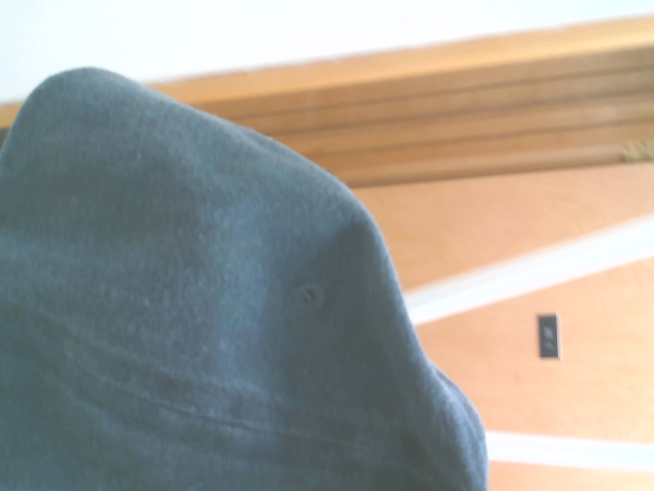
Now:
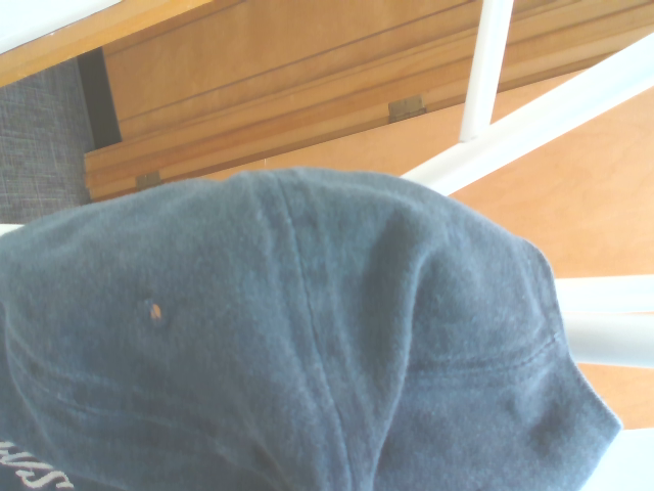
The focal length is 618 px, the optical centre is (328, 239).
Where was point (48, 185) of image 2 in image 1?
out of view
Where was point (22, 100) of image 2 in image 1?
out of view
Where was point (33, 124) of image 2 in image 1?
out of view
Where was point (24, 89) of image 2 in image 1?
out of view
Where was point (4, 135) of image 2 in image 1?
out of view
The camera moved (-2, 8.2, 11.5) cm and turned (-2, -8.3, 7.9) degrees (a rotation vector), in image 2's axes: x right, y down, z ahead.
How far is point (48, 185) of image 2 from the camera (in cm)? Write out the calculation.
Match in image 1: out of view, so can't triangulate
Depth: about 159.1 cm
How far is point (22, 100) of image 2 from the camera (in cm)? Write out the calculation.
Match in image 1: out of view, so can't triangulate
Depth: about 154.3 cm
